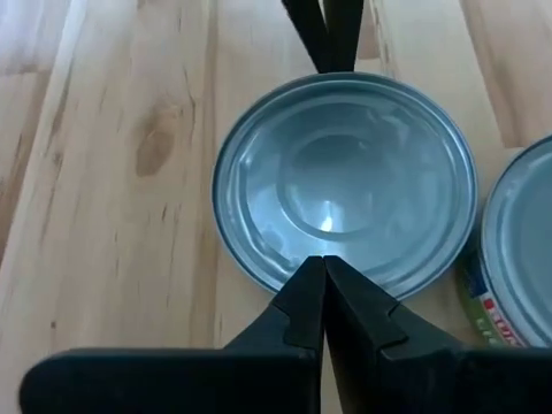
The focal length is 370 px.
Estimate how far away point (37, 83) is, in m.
0.202
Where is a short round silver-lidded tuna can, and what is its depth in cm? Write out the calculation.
Location: (344, 174)
Edge pixels: (214, 176), (476, 190)
Size in pixels = √((476 − 214)² + (190 − 176)²) = 262 px
Real size ≈ 8.7 cm
Depth = focal length × real size / size in pixels = 370 × 8.7 / 262 = 12.3 cm
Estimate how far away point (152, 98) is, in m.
0.188
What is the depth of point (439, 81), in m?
0.170
